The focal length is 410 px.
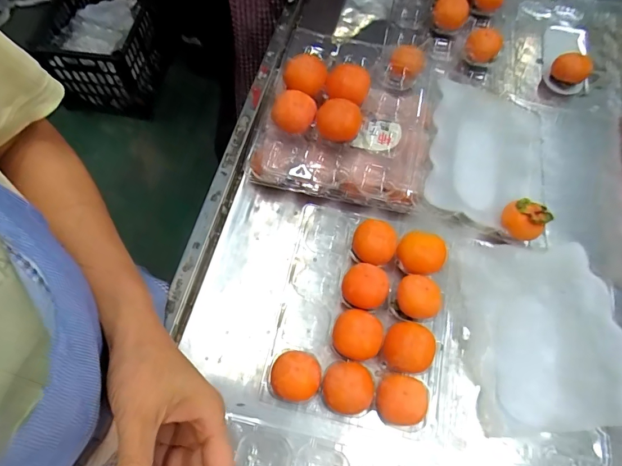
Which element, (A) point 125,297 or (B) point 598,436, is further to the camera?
(B) point 598,436

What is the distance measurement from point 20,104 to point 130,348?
19.2 cm

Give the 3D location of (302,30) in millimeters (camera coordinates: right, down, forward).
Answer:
(-12, -261, 542)

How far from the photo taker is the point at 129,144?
60.90 inches

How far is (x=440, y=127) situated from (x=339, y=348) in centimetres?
29.6

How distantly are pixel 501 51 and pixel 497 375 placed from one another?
0.462 meters

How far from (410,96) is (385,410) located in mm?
373

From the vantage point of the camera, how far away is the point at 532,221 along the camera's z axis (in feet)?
1.520

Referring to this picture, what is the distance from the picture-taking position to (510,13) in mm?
666

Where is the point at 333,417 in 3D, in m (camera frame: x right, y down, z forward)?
(0.022, 0.181, 0.402)

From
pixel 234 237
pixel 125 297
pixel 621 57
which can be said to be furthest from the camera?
pixel 621 57

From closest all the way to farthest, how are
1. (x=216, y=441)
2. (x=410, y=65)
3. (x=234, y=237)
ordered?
(x=216, y=441) < (x=234, y=237) < (x=410, y=65)

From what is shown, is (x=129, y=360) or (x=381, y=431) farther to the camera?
(x=381, y=431)

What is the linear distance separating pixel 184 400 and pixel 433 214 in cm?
34.4

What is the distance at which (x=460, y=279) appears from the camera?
0.464 m

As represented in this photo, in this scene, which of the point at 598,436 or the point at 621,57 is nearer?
the point at 598,436

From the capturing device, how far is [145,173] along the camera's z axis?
1.558 meters

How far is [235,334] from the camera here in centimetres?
44.6

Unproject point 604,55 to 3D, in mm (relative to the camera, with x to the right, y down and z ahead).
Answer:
(455, -274, 664)

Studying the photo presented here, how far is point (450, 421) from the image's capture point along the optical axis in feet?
1.349

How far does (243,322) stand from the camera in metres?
0.450

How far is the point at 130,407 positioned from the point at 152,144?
1477mm

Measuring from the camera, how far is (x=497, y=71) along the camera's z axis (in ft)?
2.083
